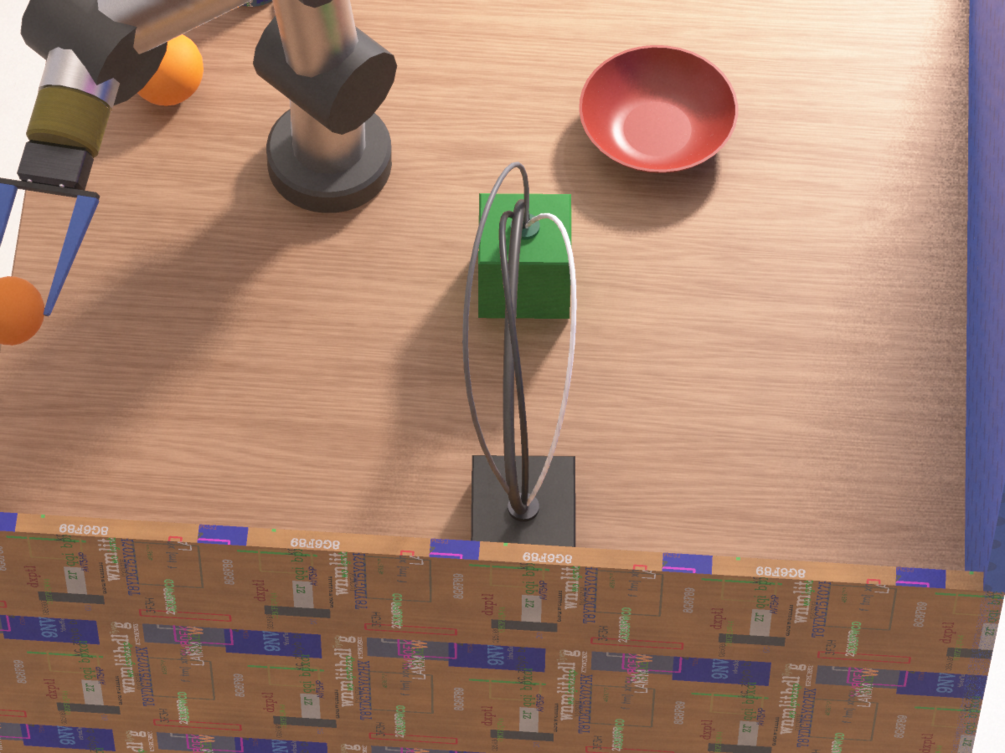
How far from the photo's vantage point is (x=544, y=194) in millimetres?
4179

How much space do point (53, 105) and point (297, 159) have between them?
345mm

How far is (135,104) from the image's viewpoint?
4361mm

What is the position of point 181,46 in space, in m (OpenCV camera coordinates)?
(-0.329, -0.339, 4.316)

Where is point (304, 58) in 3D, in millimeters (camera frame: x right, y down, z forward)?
(-193, -311, 4104)

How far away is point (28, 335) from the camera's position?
3.98 m

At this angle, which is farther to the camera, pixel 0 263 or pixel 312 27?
pixel 0 263

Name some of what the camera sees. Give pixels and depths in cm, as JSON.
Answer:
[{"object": "bowl", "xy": [658, 109], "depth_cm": 435.6}]

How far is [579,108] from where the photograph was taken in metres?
4.31

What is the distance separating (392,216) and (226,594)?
0.53 meters

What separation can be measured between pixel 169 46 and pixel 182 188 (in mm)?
147

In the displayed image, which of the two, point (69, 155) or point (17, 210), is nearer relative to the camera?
point (69, 155)

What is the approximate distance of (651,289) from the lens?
4.24 metres

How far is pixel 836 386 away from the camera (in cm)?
417.1

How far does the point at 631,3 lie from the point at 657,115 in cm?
15.2

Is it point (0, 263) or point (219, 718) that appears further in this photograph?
point (0, 263)

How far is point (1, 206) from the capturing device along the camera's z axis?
158.66 inches

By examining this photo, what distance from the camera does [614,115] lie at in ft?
14.27
